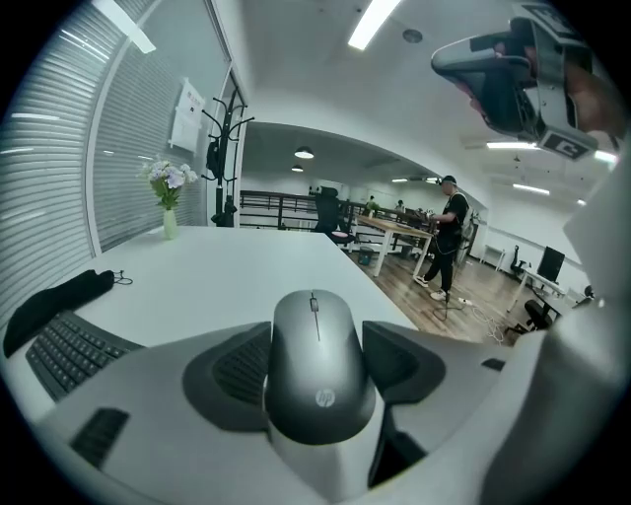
How far off is the grey mouse located at (315, 361) from whoever took this picture?
0.07 m
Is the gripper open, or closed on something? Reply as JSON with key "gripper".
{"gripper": "closed"}
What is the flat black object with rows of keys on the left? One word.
Keyboard
Out of the spot at (275, 171) and the spot at (409, 162), which is closer in?
the spot at (409, 162)
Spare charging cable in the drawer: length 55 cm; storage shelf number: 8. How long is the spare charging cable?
55 cm long
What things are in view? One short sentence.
There is a computer mouse, a keyboard, a vase of flowers, a white table, a coat rack, desks, chairs and a person in black.
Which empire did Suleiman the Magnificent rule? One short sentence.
Suleiman the Magnificent ruled the Ottoman Empire.
Which is farther out, the spot at (386, 312) or the spot at (412, 281)?
the spot at (412, 281)
